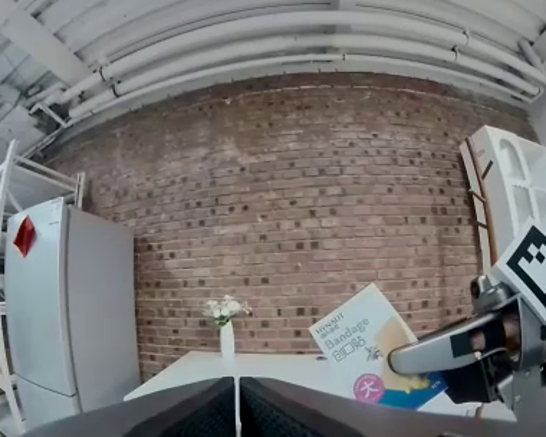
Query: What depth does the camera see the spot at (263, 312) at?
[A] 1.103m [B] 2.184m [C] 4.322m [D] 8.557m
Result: A
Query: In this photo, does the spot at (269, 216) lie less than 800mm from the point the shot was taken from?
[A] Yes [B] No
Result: B
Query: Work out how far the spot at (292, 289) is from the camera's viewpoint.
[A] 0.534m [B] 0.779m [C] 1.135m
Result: C
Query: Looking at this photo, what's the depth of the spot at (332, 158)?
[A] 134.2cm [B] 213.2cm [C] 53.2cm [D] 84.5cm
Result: A
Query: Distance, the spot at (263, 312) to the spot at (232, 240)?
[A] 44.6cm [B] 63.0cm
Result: A
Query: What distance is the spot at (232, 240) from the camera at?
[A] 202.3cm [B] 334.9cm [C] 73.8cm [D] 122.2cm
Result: D
